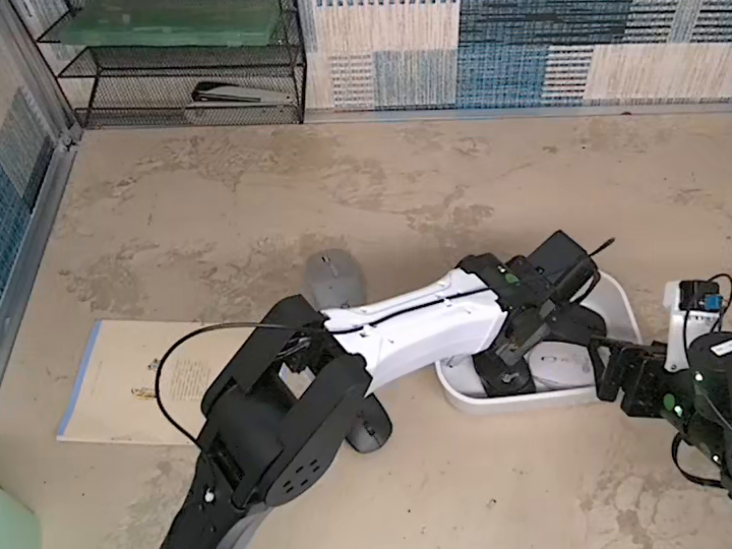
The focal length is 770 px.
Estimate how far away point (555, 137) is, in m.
1.204
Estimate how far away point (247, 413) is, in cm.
56.0
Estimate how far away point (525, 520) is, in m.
0.854
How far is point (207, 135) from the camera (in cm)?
120.4
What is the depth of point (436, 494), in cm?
87.1
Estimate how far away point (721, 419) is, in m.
0.644
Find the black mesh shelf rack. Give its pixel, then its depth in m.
(160, 11), 1.090 m
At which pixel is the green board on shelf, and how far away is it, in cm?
(167, 21), 98.6 cm
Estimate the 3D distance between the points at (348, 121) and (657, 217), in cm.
50.3
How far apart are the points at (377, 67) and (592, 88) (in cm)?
34.9
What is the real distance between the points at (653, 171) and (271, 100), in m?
0.578
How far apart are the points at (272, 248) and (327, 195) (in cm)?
11.7
